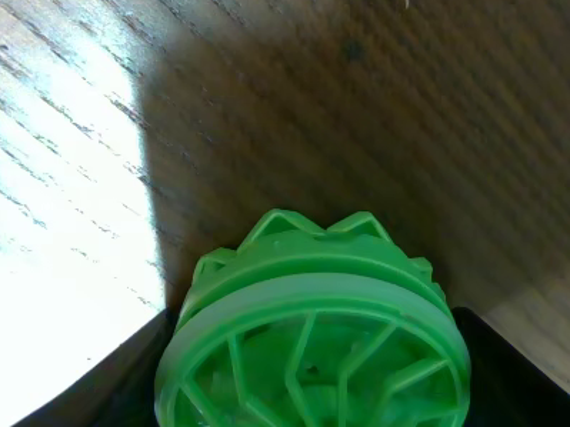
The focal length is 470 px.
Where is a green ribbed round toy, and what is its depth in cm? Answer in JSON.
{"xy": [319, 343], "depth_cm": 7.0}
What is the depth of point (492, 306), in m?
0.098
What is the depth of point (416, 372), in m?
0.071
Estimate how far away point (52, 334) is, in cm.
9.5
